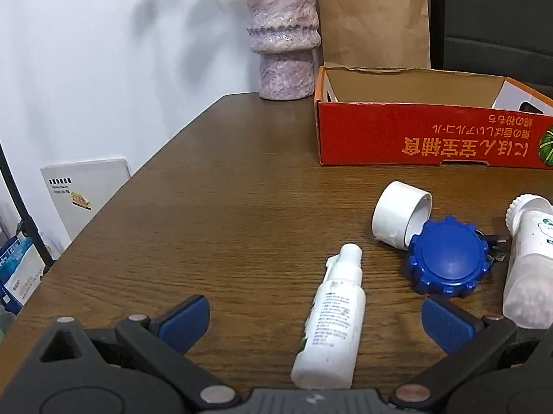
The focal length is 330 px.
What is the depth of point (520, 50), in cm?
47.4
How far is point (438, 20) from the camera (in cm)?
50.5
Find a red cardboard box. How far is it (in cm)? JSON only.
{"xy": [408, 115], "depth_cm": 31.3}
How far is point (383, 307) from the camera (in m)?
0.20
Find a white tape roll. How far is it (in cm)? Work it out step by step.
Pixel: (404, 206)
Edges: (388, 243), (413, 187)
Apparent size = sqrt((413 - 388)^2 + (243 - 187)^2) = 61 px
Actual size ≈ 4.2 cm
Depth = focal length * actual size / apparent size = 330 * 4.2 / 61 = 22.7 cm
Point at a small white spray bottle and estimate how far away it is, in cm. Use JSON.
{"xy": [324, 363], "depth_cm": 13.8}
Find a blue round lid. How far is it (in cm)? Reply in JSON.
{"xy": [448, 260], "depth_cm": 18.8}
